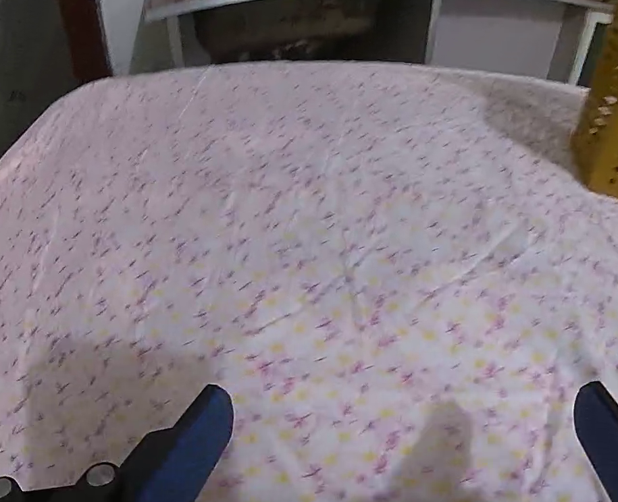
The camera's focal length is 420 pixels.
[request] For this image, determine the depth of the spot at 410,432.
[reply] about 5.5 in
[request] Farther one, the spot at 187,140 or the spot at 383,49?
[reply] the spot at 383,49
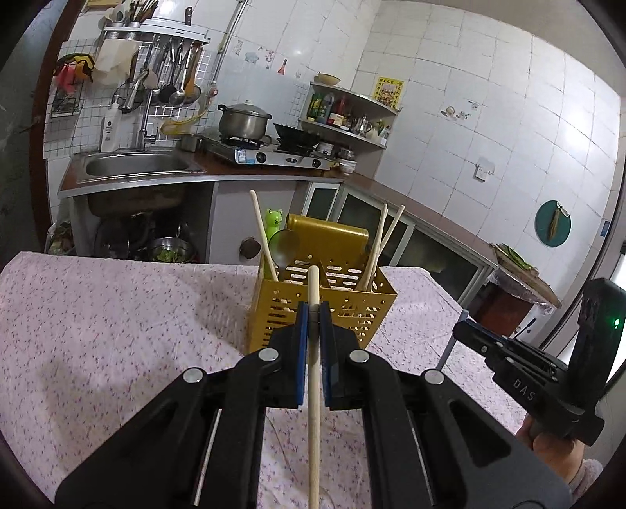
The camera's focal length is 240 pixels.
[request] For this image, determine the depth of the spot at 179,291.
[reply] about 12.6 in
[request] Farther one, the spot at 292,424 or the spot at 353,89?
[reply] the spot at 353,89
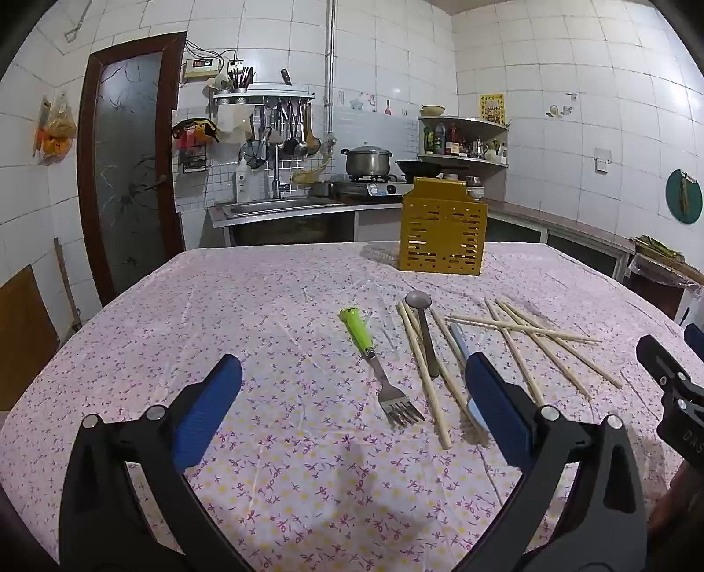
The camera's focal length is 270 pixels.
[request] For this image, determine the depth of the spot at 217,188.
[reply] about 52.4 in
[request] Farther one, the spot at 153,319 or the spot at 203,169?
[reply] the spot at 203,169
